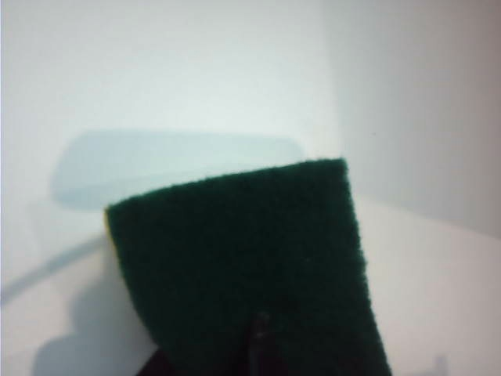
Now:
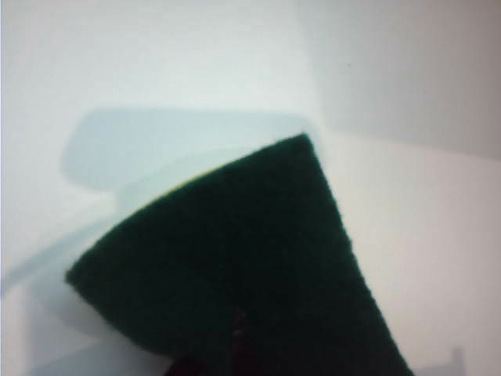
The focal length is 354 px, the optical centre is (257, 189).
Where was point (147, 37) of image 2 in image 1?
[213, 105]
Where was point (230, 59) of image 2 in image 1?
[281, 133]
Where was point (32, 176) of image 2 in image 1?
[97, 220]
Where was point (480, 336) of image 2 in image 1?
out of view
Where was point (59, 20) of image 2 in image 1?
[140, 82]
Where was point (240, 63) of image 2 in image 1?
[290, 137]
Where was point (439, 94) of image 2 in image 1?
[460, 184]
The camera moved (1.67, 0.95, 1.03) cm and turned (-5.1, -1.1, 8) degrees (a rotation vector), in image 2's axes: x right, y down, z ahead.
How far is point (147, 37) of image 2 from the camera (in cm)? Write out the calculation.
In image 1: (213, 105)
Lens distortion: small
With the camera's turn undone = (213, 105) rotated by (5.1, 1.1, -8) degrees = (205, 78)
Parallax in x = 205 - 147 = 58 px
Pixels from centre = 205 - 257 = -52 px
Depth = (focal length × move right - pixels from centre × move ahead) / parallax = (354 × 1.67 - (-52) × 1.03) / 58 = (591.18 - (-53.56)) / 58 = 644.74 / 58 = 11.1 cm
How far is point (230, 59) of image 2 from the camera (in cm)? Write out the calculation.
In image 1: (281, 133)
Lens distortion: small
With the camera's turn undone = (281, 133) rotated by (5.1, 1.1, -8) degrees = (278, 97)
Parallax in x = 278 - 230 = 48 px
Pixels from centre = 278 - 257 = 21 px
Depth = (focal length × move right - pixels from centre × move ahead) / parallax = (354 × 1.67 - 21 × 1.03) / 48 = (591.18 - 21.63) / 48 = 569.55 / 48 = 11.9 cm
